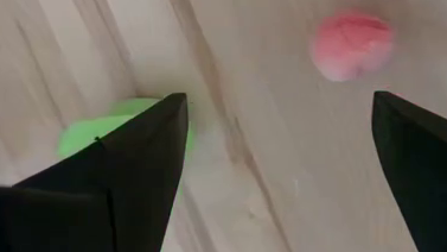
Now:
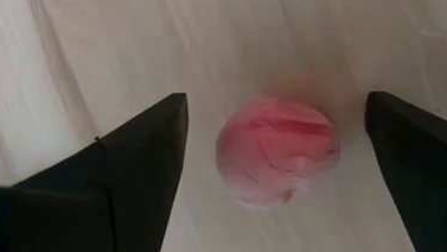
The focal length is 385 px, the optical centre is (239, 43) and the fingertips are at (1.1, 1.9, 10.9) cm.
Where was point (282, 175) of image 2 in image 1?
[360, 52]
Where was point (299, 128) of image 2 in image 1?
[371, 25]
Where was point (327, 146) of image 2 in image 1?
[389, 38]
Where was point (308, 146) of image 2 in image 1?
[377, 36]
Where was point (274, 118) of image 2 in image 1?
[353, 18]
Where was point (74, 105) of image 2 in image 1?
[189, 27]
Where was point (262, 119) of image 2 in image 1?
[345, 19]
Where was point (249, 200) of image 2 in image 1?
[333, 74]
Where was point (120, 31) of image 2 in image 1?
out of view
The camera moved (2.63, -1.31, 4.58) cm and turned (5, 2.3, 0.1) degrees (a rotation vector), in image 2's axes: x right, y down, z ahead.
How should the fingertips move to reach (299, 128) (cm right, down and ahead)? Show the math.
In image 1: (371, 25)
Lens distortion: small
With the camera's turn undone = (371, 25) rotated by (-5, -2.3, -0.1) degrees = (354, 58)
Disparity in y = 58 − 128 = -70 px
Pixels from centre = 58 − 43 = 15 px
Depth = (focal length × move down − pixels from centre × move ahead) ÷ disparity = (385 × (-1.31) − 15 × 4.58) ÷ (-70) = (-504.35 − 68.7) ÷ (-70) = -573.05 ÷ (-70) = 8.2 cm
Right of the camera = (x − centre x) × depth ÷ focal length = (299 − 239) × 8.2 ÷ 385 = 1.3 cm
Down from the camera = (y − centre y) × depth ÷ focal length = (128 − 43) × 8.2 ÷ 385 = 1.8 cm
From the fingertips = (right, down, depth) − fingertips = (1.3, 1.8, 8.2) − (1.1, 1.9, 10.9) = (0.2, -0.1, -2.7) cm
Between the fingers? maybe
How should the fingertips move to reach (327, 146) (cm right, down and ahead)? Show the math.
In image 1: (389, 38)
Lens distortion: small
With the camera's turn undone = (389, 38) rotated by (-5, -2.3, -0.1) degrees = (372, 71)
Disparity in y = 71 − 146 = -75 px
Pixels from centre = 71 − 43 = 28 px
Depth = (focal length × move down − pixels from centre × move ahead) ÷ disparity = (385 × (-1.31) − 28 × 4.58) ÷ (-75) = (-504.35 − 128.24) ÷ (-75) = -632.59 ÷ (-75) = 8.4 cm
Right of the camera = (x − centre x) × depth ÷ focal length = (327 − 239) × 8.4 ÷ 385 = 1.9 cm
Down from the camera = (y − centre y) × depth ÷ focal length = (146 − 43) × 8.4 ÷ 385 = 2.2 cm
From the fingertips = (right, down, depth) − fingertips = (1.9, 2.2, 8.4) − (1.1, 1.9, 10.9) = (0.8, 0.3, -2.5) cm
Between the fingers? yes
